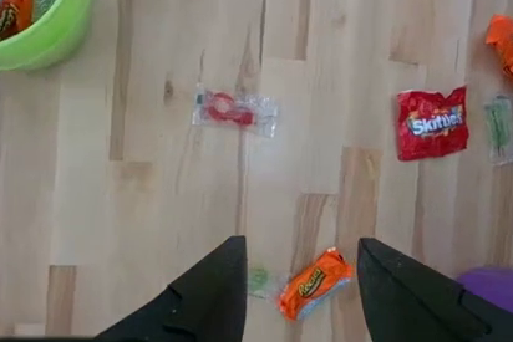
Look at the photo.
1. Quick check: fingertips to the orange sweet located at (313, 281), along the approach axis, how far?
9.3 in
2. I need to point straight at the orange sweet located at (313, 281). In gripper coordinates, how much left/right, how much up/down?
Right by 1.3 in / down by 6.5 in
